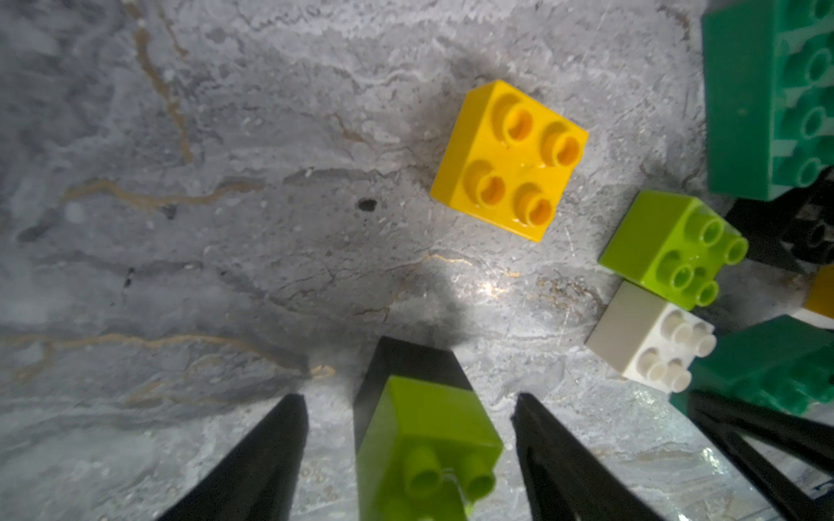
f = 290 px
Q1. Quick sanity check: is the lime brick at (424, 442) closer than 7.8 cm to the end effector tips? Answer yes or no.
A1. yes

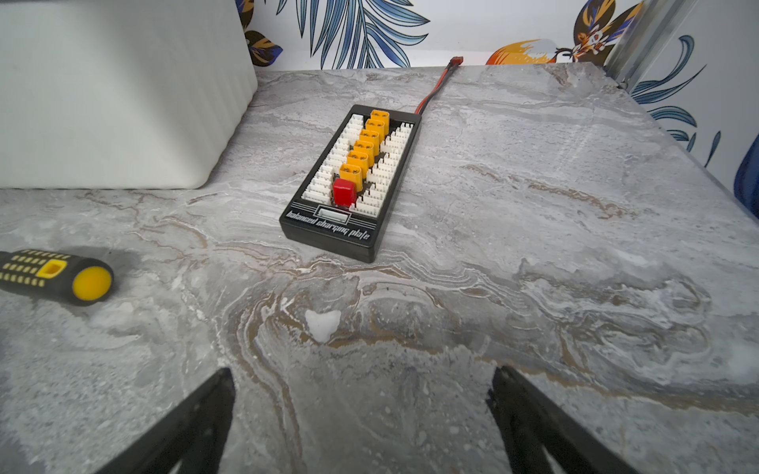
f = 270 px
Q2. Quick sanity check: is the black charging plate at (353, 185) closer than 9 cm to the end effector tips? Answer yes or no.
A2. no

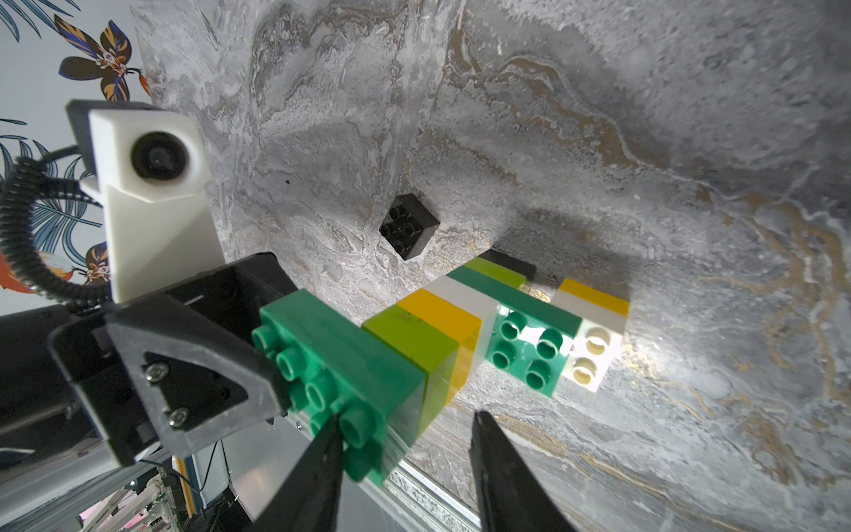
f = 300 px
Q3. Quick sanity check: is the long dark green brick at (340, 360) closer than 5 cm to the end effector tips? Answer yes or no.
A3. yes

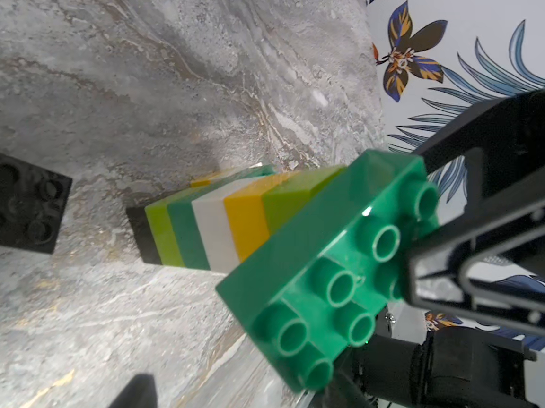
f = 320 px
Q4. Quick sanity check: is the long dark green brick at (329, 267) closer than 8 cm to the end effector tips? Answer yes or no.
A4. yes

